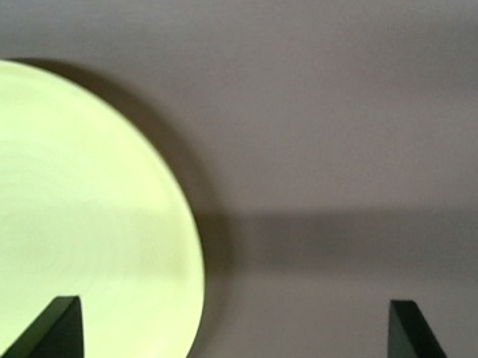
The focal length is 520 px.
lateral correction for the yellow plate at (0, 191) (cm; count right as positive) = -11.4
fingertip approach offset of the yellow plate (cm) = 7.7
